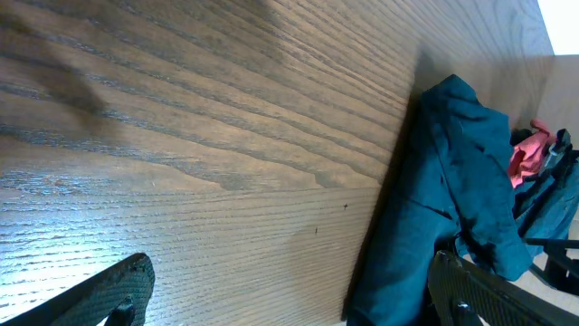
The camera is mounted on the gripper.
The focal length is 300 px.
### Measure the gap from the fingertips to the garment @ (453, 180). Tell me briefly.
The straight-line distance between the gripper tips and the garment @ (453, 180) is 25.4 cm.

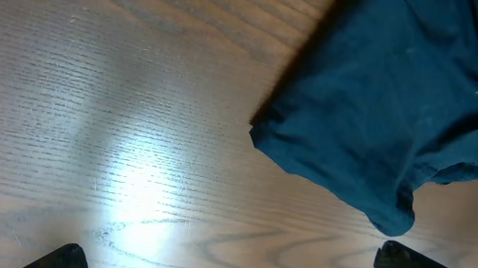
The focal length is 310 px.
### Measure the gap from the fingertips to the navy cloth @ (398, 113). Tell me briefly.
The straight-line distance between the gripper tips and the navy cloth @ (398, 113) is 26.3 cm.

